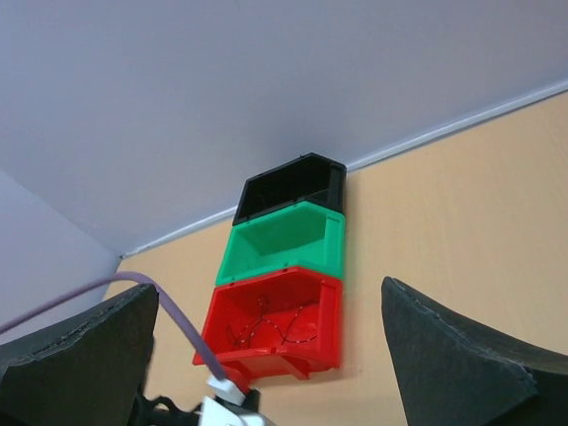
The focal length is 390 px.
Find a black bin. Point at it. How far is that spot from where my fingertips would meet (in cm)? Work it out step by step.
Where the fingertips would meet: pixel (267, 290), depth ≈ 14.9 cm
Black bin: pixel (313, 178), depth ≈ 68.0 cm
Ahead = object depth − fingertip depth = 68.0 − 14.9 = 53.1 cm
Right of the fingertips ≈ 6.1 cm
Down from the fingertips ≈ -12.6 cm
Straight-line distance = √(ahead² + right² + down²) = √(53.1² + 6.1² + (-12.6)²) = 54.9 cm
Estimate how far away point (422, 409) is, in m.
0.107
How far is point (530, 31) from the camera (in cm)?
51.8
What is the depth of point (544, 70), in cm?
55.3
